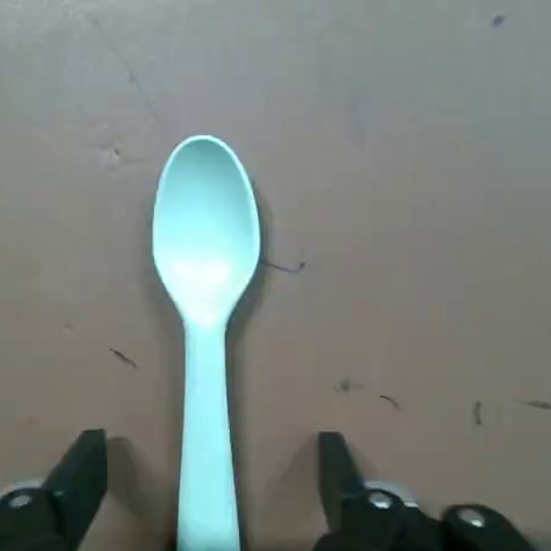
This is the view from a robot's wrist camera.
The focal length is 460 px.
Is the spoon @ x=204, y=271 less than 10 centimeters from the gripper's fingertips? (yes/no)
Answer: Yes
